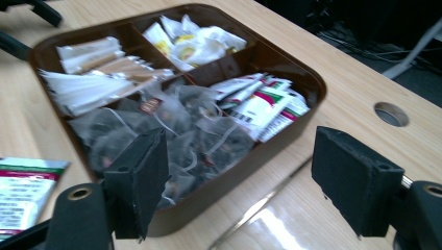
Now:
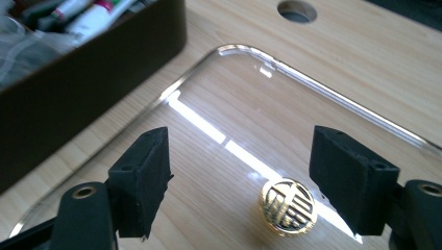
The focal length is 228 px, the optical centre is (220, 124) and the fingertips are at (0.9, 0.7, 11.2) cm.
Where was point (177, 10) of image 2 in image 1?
[314, 111]
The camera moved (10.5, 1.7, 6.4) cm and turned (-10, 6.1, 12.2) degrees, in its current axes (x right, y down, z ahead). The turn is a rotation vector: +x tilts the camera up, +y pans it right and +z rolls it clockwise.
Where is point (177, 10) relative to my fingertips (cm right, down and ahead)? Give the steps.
In image 1: (314, 111)
Lens distortion: small
Corrected for the turn = (314, 111) rotated by (10, -6.1, -12.2) degrees = (280, 55)
Disparity in x = 280 - 177 = 103 px
Pixels from centre = 280 - 220 = 60 px
Depth = (focal length * move right - pixels from centre * move ahead) / disparity = (228 * 10.5 - 60 * 6.4) / 103 = (2394 - 384) / 103 = 2010 / 103 = 19.5 cm
Right of the camera ≈ -3.7 cm
Down from the camera ≈ -9.9 cm
Offset = (right, down, depth) - fingertips = (-3.7, -9.9, 19.5) - (0.9, 0.7, 11.2) = (-4.6, -10.6, 8.3) cm
If I closed now, would that point be between the fingertips? no
